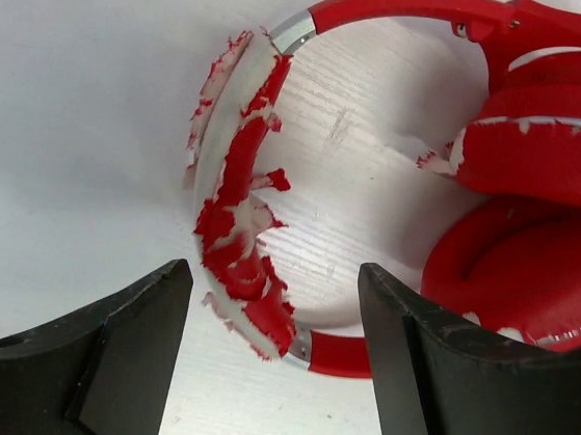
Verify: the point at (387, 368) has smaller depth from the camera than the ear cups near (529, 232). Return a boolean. True
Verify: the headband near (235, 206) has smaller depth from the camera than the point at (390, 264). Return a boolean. True
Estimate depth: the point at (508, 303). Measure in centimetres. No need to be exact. Around 15 centimetres
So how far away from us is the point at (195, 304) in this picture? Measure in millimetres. Around 197 millimetres
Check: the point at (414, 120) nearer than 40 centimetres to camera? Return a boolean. True
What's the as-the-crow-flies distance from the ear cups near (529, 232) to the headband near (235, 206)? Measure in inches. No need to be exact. Around 5 inches
